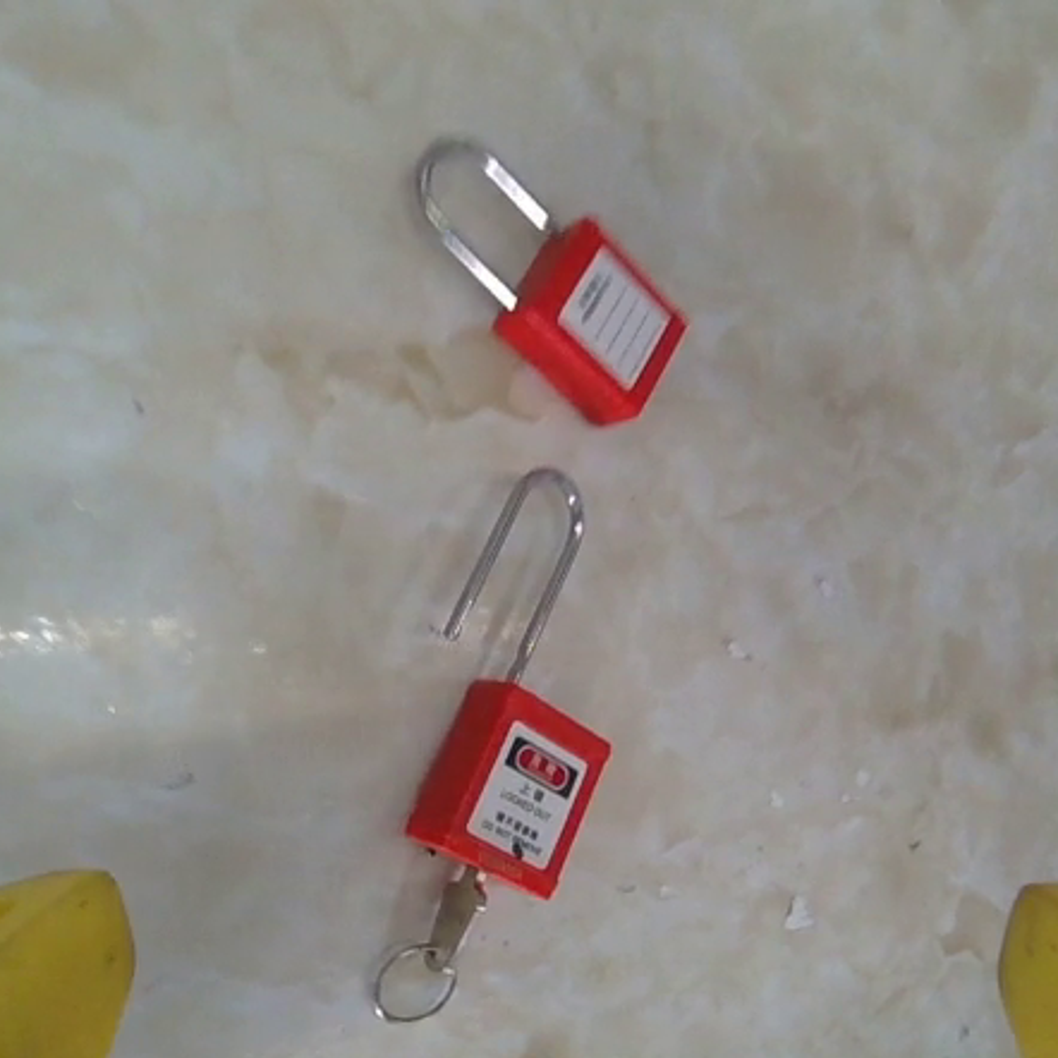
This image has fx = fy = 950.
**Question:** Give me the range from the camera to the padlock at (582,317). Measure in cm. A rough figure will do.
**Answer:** About 26 centimetres.

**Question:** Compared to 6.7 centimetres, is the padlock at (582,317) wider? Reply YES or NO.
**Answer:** NO.

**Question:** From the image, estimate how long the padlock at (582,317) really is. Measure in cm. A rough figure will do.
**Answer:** About 9 centimetres.

